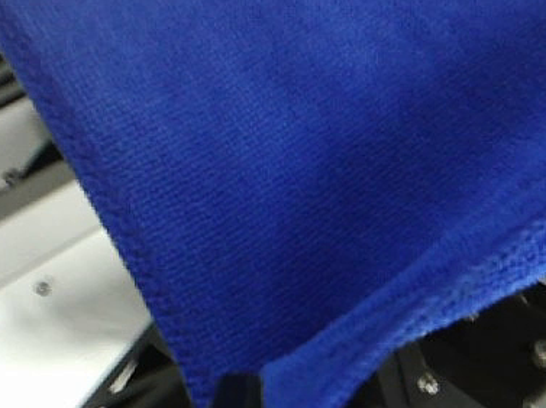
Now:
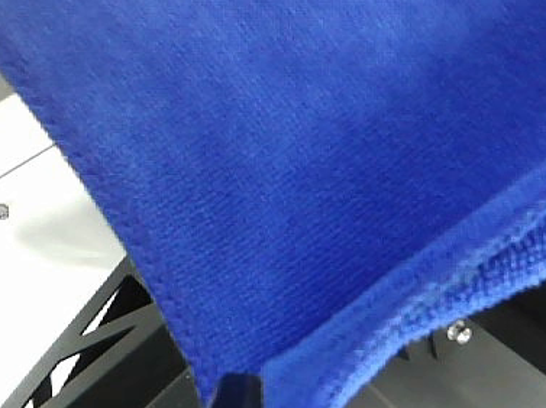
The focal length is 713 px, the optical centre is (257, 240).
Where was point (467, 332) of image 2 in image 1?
[434, 384]
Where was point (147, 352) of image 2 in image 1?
[170, 402]
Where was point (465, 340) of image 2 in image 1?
[434, 392]
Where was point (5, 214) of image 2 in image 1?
[45, 291]
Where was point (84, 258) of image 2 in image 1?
[110, 330]
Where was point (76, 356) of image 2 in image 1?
out of view
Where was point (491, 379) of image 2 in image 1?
out of view
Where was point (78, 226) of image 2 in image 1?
[106, 301]
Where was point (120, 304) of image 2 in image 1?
[143, 368]
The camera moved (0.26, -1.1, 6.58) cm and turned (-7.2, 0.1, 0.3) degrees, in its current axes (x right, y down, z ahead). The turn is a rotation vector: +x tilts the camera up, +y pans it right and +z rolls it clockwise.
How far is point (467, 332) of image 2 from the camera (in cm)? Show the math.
Match in image 1: (434, 384)
Lens distortion: small
Without the rotation = (434, 384) rotated by (7.2, -0.1, -0.3) degrees = (430, 292)
Shift in y = 292 − 332 = -40 px
Pixels from centre = 292 − 240 = 52 px
Depth = (focal length × move down − pixels from centre × move ahead) ÷ shift = (713 × (-1.1) − 52 × 6.58) ÷ (-40) = (-784.3 − 342.16) ÷ (-40) = -1126.46 ÷ (-40) = 28.2 cm
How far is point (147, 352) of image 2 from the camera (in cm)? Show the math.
Match in image 1: (170, 402)
Lens distortion: small
Without the rotation = (170, 402) rotated by (7.2, -0.1, -0.3) degrees = (171, 310)
Shift in y = 310 − 352 = -42 px
Pixels from centre = 310 − 240 = 70 px
Depth = (focal length × move down − pixels from centre × move ahead) ÷ shift = (713 × (-1.1) − 70 × 6.58) ÷ (-42) = (-784.3 − 460.6) ÷ (-42) = -1244.9 ÷ (-42) = 29.6 cm
